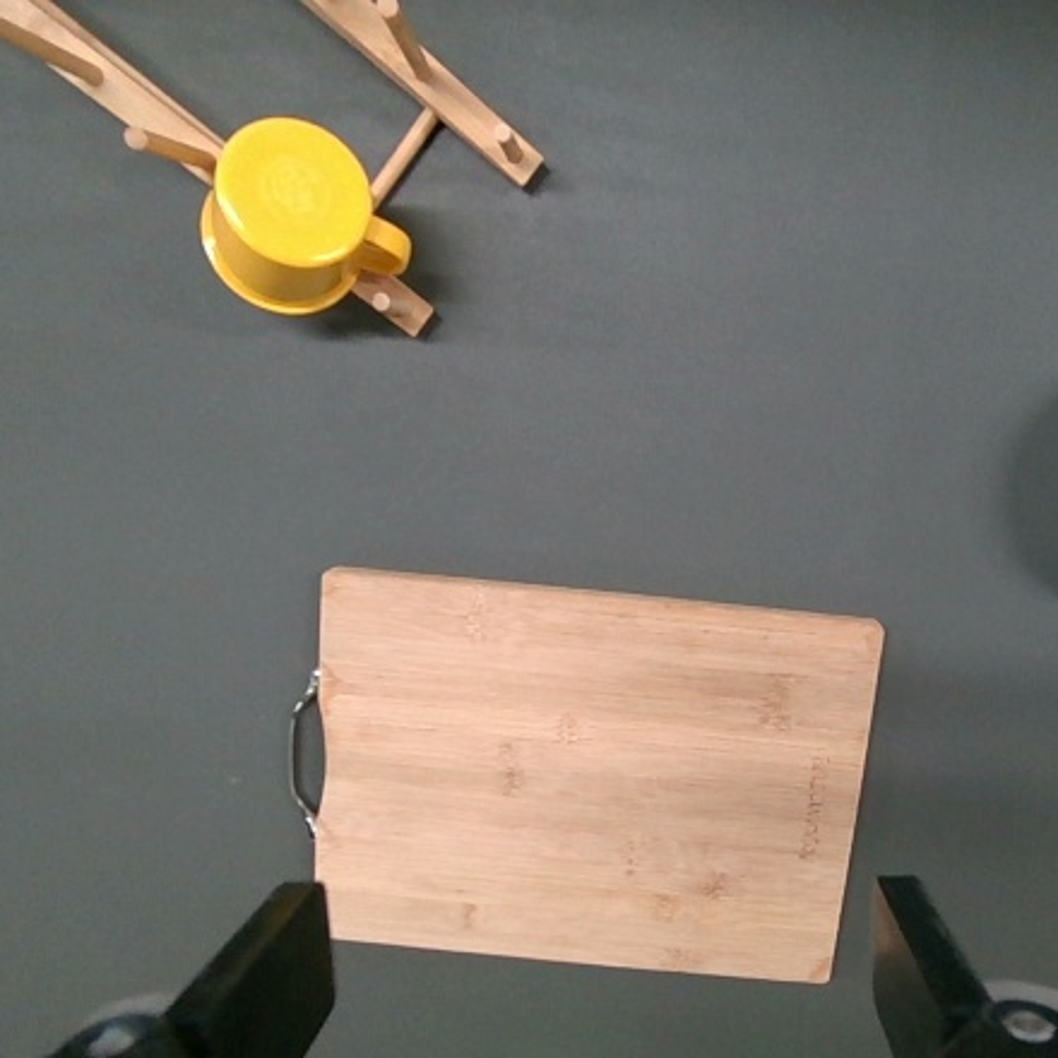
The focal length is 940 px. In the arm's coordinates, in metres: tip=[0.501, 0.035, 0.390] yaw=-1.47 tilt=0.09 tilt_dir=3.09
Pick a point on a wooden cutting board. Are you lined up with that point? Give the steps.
Wooden cutting board: pixel (583, 773)
Going straight down, the gripper lands at: (655, 578)
Offset right in the image ~ -0.046 m
Offset up in the image ~ -0.116 m
Image right, in the arm's axes = (cos(yaw), sin(yaw)) = (cos(-1.47), sin(-1.47)) = (0.101, -0.995)
Image up, in the arm's axes = (-sin(yaw), cos(yaw)) = (0.995, 0.101)
Move = offset right * image right + offset up * image up = -0.046 * (0.101, -0.995) + (-0.116) * (0.995, 0.101) = (-0.120, 0.034) m
Goal = tip + move = (0.501, 0.035) + (-0.120, 0.034) = (0.381, 0.069) m
Distance to move = sqrt((-0.120)**2 + 0.034**2) = 0.125 m
Lined up (within 0.02 m)? 0.125 >= 0.02, so no
